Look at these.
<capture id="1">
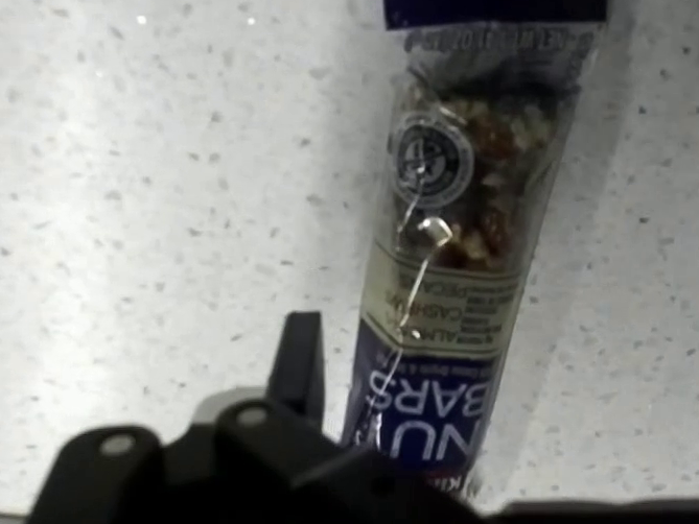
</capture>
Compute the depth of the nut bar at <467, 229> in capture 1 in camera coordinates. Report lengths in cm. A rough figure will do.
16
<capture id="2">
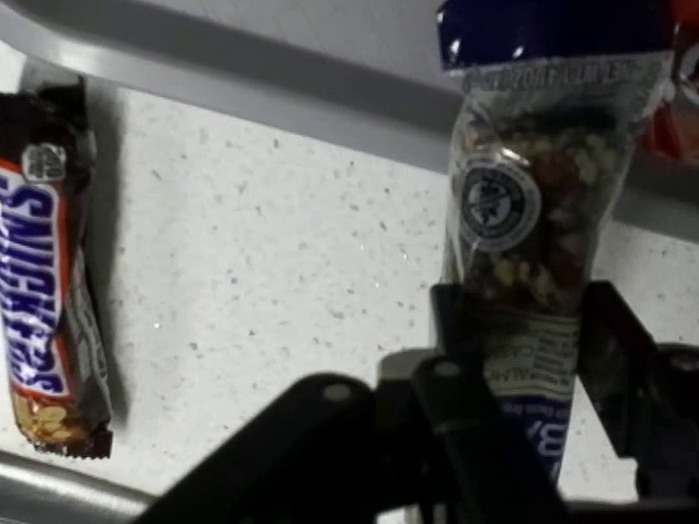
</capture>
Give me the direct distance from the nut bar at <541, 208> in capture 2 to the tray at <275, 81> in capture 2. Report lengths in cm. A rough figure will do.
10
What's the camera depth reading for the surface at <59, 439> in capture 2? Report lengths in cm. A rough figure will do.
27
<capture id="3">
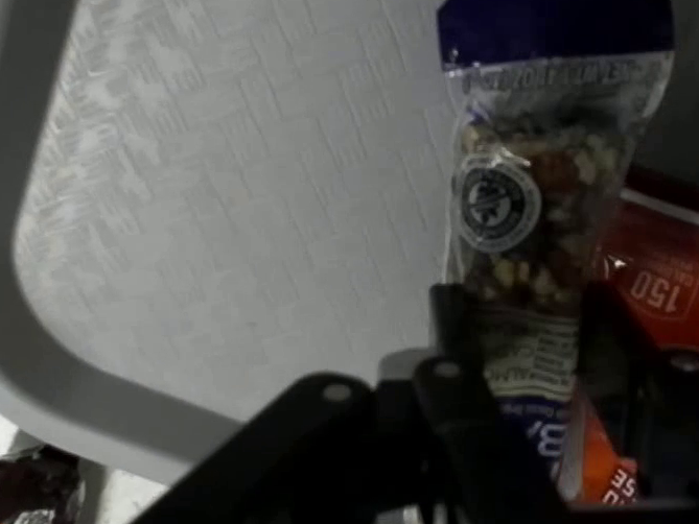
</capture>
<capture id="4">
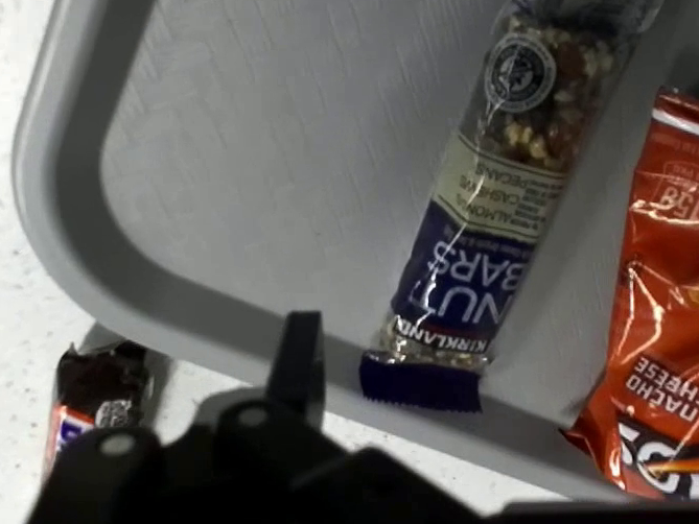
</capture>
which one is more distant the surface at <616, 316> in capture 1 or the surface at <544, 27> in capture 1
surface at <616, 316> in capture 1
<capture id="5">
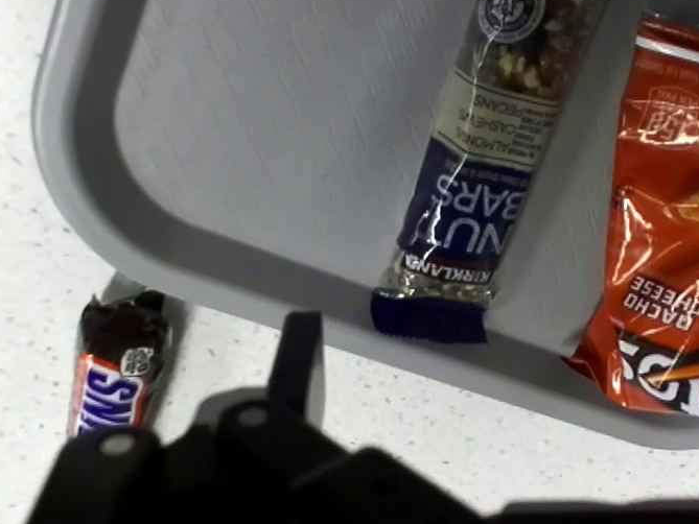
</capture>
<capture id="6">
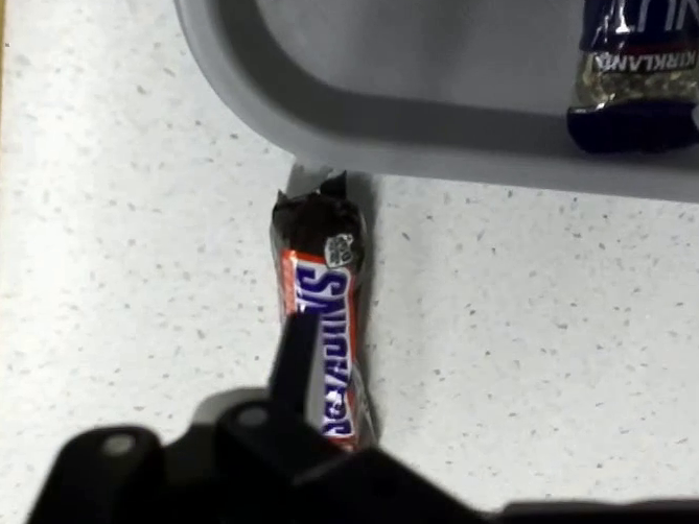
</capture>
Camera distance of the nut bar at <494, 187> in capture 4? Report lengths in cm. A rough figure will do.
21
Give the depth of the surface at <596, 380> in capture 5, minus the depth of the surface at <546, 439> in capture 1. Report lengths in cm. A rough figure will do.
6
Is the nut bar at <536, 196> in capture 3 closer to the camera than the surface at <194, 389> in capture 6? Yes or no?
yes
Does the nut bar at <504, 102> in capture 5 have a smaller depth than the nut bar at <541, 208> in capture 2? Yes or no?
no
